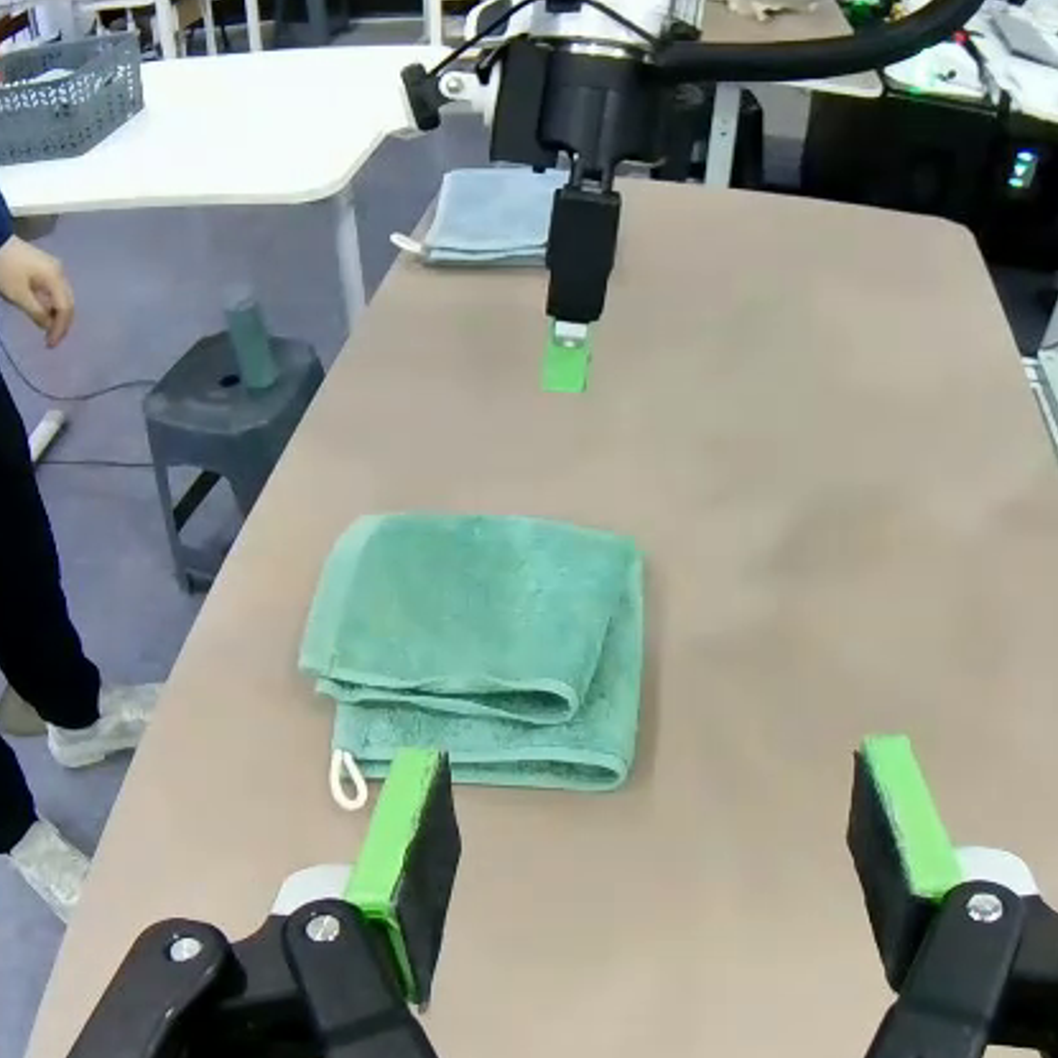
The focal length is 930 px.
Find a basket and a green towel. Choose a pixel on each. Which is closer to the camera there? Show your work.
Basket: pixel (52, 95), depth ≈ 100.8 cm
Green towel: pixel (483, 681), depth ≈ 50.1 cm
Comparison: 50.1 < 100.8
Closer to the camera: green towel
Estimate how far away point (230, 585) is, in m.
0.56
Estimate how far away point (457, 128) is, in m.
3.29
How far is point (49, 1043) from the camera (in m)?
0.34
